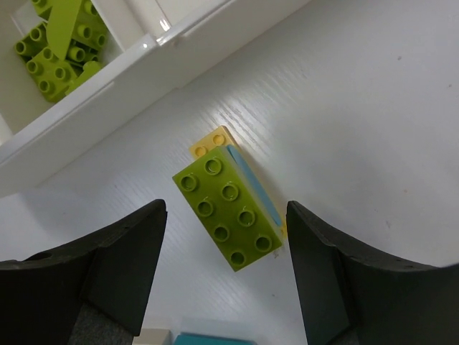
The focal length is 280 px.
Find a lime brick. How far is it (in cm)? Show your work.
Pixel: (212, 183)
Edge pixels: (197, 160), (262, 257)
Size in pixels = √((262 - 197)² + (257 - 160)²) = 117 px
Actual size ≈ 6.2 cm
Depth = focal length × actual size / size in pixels = 280 × 6.2 / 117 = 14.8 cm
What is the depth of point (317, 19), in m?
0.20
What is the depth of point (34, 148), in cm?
15.4
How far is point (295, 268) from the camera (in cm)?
12.4
